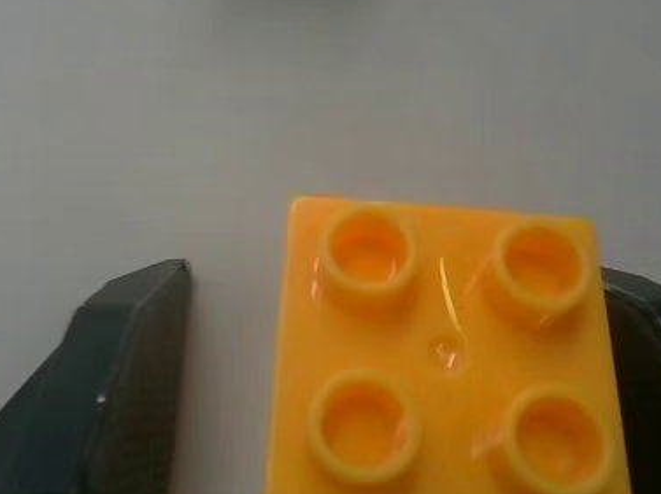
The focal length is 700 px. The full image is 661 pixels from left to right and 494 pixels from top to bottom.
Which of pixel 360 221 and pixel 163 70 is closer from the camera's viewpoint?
pixel 360 221

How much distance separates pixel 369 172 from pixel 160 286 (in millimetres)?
44

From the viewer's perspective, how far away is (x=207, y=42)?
12.7cm

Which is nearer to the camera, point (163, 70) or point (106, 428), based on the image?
point (106, 428)

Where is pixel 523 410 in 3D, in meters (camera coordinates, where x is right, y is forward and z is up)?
(0.019, 0.070, -0.016)

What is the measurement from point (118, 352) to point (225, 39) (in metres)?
0.076

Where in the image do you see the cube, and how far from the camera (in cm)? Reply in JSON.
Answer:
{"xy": [446, 370], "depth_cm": 7.6}

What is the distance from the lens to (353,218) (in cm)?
7.6

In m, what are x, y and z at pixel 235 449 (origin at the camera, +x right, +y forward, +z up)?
(-0.012, 0.089, -0.026)

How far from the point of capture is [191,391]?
0.304ft

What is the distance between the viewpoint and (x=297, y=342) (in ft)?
0.247

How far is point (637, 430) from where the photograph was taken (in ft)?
0.256

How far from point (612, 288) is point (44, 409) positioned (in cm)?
6.7

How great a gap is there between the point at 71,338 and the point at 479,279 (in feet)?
0.148

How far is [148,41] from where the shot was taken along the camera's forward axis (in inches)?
4.98

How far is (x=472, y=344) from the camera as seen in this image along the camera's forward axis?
77 mm

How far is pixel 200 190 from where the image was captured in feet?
0.362
